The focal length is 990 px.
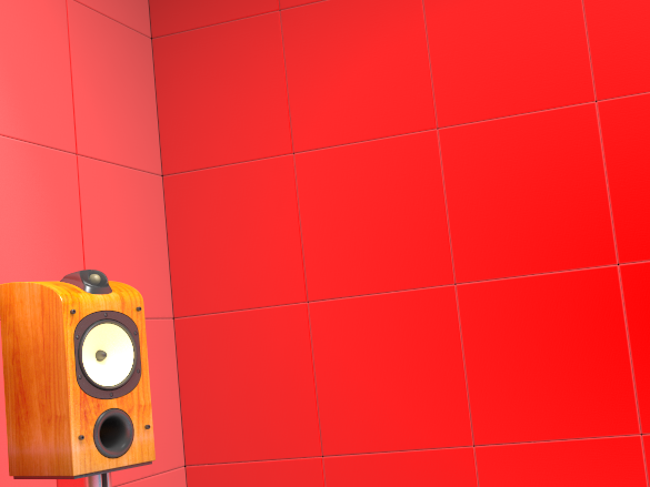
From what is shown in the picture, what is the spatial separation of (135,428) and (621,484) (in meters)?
1.51

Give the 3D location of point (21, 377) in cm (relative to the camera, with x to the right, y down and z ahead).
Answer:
(-63, 28, 208)

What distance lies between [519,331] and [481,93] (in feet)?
2.47

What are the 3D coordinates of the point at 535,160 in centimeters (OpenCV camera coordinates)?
(65, -26, 300)

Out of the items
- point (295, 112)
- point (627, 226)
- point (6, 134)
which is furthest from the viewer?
point (295, 112)

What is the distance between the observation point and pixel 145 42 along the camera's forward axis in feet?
11.4

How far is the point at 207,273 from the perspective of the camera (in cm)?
338

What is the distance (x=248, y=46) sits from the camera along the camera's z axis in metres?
3.39

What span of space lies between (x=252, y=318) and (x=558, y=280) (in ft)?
3.35

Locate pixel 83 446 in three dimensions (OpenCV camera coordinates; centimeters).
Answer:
(-48, 40, 199)

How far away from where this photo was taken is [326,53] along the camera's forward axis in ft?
10.8

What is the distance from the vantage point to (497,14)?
3075 millimetres

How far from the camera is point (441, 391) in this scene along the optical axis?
3059mm

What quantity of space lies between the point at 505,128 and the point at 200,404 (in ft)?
4.49

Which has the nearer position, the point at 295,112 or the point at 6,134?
the point at 6,134

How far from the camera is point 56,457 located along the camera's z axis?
6.56ft

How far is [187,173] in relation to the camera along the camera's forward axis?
3438 millimetres

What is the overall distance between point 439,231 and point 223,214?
0.76 m

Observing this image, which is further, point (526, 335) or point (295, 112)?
point (295, 112)

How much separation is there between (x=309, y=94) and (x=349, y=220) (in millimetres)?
449

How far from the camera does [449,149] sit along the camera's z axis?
10.2 ft

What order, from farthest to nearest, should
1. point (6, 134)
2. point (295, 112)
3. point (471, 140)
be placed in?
point (295, 112) → point (471, 140) → point (6, 134)
